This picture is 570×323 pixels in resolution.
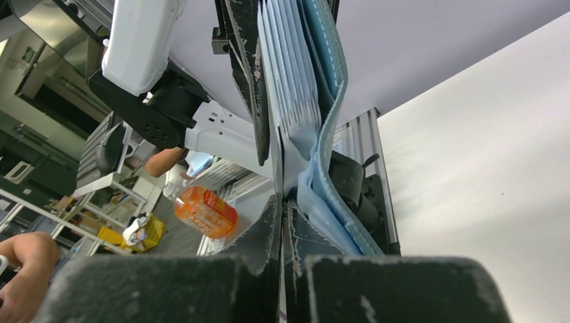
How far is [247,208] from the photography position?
83.7cm

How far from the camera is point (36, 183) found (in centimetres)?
424.3

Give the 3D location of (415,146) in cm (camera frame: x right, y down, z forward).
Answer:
(23.9, -2.7, 56.2)

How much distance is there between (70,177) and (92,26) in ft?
15.909

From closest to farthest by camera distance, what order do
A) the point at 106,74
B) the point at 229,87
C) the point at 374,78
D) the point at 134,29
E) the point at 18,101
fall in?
the point at 134,29 < the point at 106,74 < the point at 374,78 < the point at 229,87 < the point at 18,101

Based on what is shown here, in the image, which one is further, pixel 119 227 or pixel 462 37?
pixel 119 227

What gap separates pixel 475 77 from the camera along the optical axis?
561 mm

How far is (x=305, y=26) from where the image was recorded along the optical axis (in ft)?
0.352

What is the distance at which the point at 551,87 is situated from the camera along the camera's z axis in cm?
44.6

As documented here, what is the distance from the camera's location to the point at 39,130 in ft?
14.718

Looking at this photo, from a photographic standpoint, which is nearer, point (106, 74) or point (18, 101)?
point (106, 74)

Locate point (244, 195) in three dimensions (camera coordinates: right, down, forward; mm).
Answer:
(-116, 98, 897)

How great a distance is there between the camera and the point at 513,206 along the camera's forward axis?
15.07 inches

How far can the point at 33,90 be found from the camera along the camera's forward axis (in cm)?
444.1

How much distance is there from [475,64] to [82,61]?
794 millimetres

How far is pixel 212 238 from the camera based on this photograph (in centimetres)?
82.8

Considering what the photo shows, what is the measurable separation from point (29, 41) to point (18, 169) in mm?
1810

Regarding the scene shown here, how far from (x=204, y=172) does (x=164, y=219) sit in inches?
120.75

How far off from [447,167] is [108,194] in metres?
4.838

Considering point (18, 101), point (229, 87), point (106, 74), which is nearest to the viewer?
point (106, 74)

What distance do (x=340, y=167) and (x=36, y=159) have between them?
5.332 m

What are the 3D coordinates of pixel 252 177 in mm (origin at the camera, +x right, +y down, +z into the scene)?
(-97, 50, 931)

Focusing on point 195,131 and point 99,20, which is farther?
point 99,20
